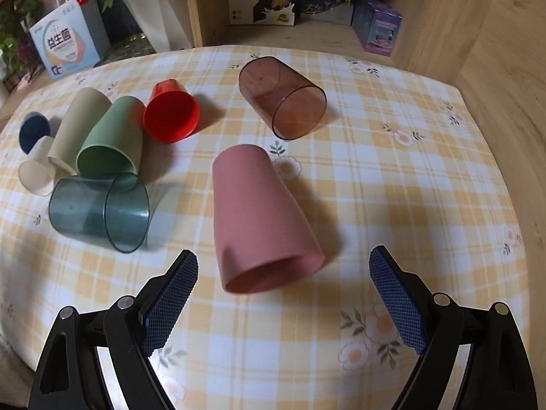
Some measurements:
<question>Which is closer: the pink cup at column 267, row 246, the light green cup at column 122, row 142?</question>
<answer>the pink cup</answer>
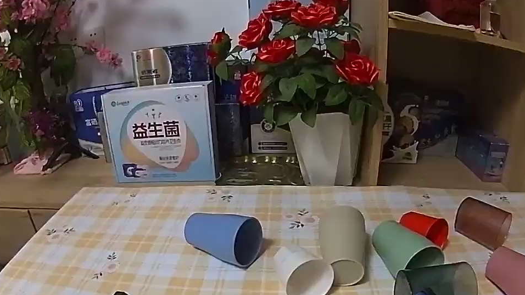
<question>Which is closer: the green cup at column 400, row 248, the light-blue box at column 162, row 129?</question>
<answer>the green cup</answer>
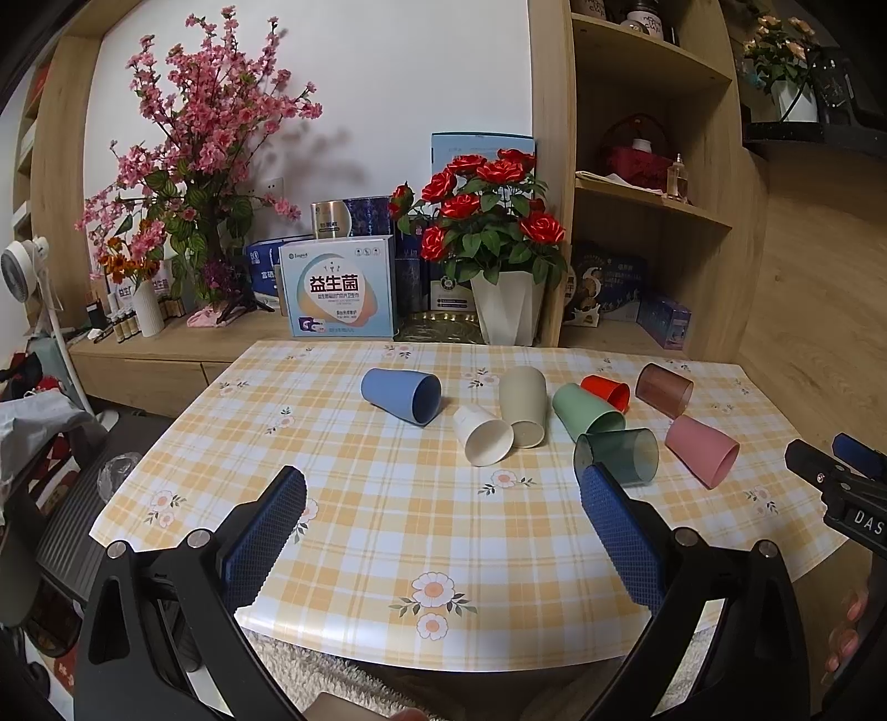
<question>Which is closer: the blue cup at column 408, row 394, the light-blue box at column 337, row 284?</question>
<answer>the blue cup</answer>
